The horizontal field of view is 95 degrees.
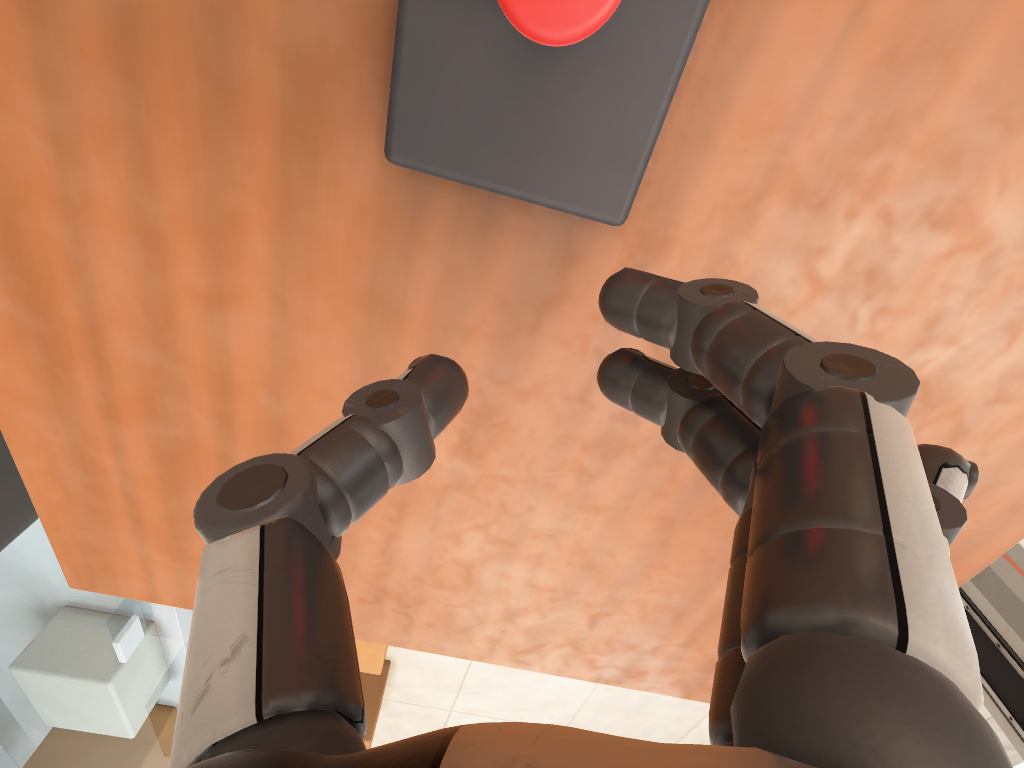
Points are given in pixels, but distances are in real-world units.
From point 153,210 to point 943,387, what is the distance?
21.77 inches

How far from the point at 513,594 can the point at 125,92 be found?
50.3 cm

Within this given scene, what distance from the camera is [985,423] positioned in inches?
13.98

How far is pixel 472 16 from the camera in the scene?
0.662ft

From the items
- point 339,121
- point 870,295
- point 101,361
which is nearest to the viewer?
point 339,121

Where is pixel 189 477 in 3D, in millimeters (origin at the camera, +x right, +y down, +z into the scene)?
(-292, 85, 426)

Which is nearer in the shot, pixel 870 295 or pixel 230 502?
pixel 230 502

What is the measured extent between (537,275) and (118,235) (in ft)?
0.904

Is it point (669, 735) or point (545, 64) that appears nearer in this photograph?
point (545, 64)

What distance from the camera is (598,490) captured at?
0.411 metres

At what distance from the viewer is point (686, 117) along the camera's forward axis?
25.7 cm

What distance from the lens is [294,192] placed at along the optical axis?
11.33 inches

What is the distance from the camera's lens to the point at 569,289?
0.313 m

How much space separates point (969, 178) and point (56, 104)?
521 mm

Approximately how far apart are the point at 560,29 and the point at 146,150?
26.8cm

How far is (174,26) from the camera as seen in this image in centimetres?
24.5

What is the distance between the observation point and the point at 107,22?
246 millimetres

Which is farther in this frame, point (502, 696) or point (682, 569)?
point (502, 696)

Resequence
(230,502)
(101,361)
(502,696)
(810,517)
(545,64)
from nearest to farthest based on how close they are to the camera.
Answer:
(810,517), (230,502), (545,64), (101,361), (502,696)

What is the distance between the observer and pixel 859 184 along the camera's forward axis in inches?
10.66

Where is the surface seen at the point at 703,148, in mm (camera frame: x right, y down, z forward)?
(108, -133, 265)

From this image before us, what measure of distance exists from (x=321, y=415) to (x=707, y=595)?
418mm

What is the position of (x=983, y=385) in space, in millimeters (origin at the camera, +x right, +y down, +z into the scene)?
(339, 1, 338)
